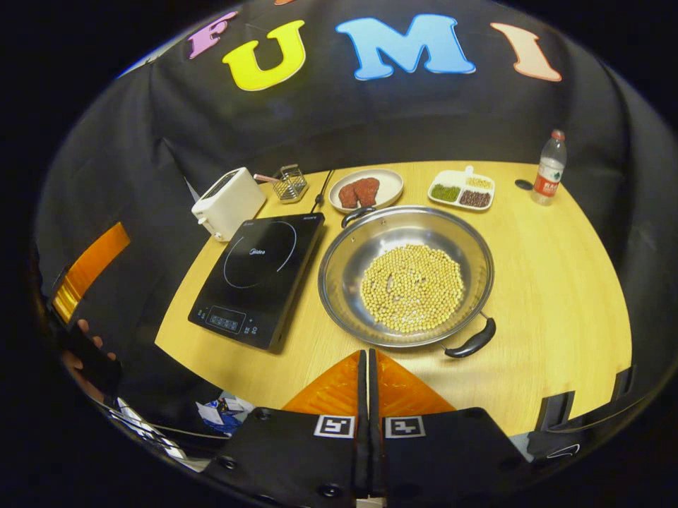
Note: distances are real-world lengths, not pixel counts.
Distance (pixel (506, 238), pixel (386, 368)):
412 mm
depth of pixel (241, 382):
331 mm
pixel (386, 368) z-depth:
113 mm
